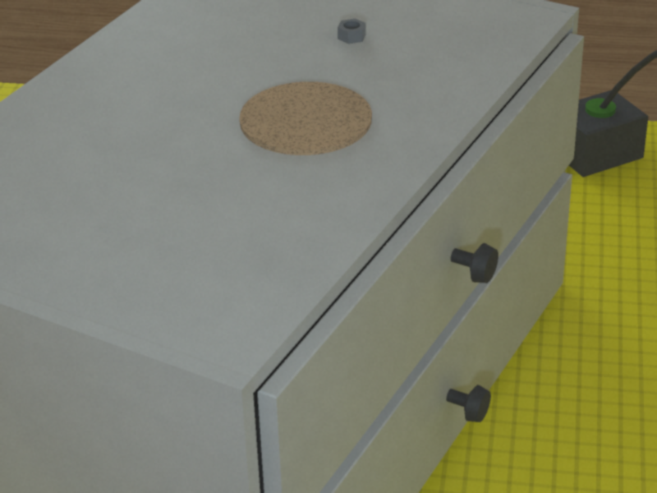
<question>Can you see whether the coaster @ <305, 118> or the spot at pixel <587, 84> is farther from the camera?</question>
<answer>The spot at pixel <587, 84> sits farther back.</answer>
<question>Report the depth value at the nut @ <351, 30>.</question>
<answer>I'd say 111.9 cm.</answer>
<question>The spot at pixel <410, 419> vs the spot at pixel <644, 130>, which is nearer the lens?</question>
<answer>That's the spot at pixel <410, 419>.</answer>
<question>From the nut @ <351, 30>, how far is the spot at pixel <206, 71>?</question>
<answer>Approximately 11.4 cm.</answer>
